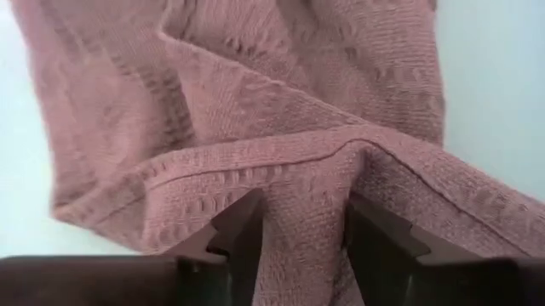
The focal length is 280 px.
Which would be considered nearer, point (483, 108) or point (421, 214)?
point (421, 214)

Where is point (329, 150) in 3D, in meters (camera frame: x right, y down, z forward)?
(0.021, -0.002, 0.102)

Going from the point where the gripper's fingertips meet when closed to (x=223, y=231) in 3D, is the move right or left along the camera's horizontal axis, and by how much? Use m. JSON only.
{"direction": "left", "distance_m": 0.023}

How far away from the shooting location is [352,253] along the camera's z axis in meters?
0.090

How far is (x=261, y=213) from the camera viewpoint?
0.304 ft

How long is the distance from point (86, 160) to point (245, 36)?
0.112 m

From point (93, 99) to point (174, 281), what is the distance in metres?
0.160

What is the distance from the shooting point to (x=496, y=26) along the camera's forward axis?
6.10 inches

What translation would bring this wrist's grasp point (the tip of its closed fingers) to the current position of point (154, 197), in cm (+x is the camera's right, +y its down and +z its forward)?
(-6.0, 0.0, 0.6)

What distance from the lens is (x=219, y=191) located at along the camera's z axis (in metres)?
0.106

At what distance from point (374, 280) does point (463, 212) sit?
48 millimetres

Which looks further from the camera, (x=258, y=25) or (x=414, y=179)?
(x=258, y=25)

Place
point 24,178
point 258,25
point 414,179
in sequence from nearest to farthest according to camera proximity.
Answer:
point 414,179 → point 258,25 → point 24,178

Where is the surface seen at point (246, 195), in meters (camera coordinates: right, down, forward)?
(-0.009, 0.014, 0.095)

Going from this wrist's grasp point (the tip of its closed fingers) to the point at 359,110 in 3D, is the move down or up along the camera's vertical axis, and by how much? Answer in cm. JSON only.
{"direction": "up", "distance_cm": 4.0}

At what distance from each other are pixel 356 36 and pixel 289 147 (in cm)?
7.0

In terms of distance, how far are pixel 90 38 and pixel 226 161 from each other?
4.89 inches

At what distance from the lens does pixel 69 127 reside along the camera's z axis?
16.0 centimetres

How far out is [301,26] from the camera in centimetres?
14.2

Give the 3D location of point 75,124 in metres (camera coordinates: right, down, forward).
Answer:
(-0.115, -0.017, 0.159)

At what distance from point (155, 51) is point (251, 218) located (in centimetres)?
12.2

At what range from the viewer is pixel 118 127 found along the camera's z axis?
5.98 inches

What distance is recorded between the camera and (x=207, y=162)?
10.8cm

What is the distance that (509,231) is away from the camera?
9.5cm

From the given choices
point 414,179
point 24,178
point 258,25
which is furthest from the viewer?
point 24,178

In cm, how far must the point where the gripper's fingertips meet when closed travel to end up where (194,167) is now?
4.3

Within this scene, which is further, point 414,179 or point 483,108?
point 483,108
